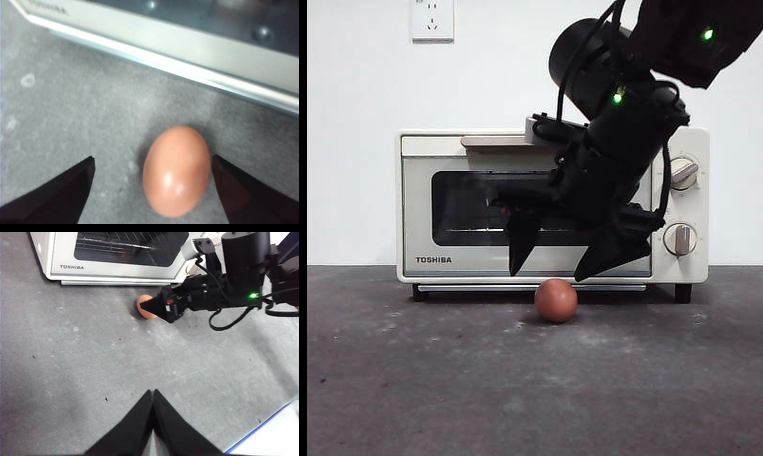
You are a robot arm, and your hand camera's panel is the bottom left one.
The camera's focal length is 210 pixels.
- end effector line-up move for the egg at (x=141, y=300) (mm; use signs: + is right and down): [-26, +0]
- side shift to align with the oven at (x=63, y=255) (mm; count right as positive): -149
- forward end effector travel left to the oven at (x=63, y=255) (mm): 277
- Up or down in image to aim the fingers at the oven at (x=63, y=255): up
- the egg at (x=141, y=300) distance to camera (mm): 454
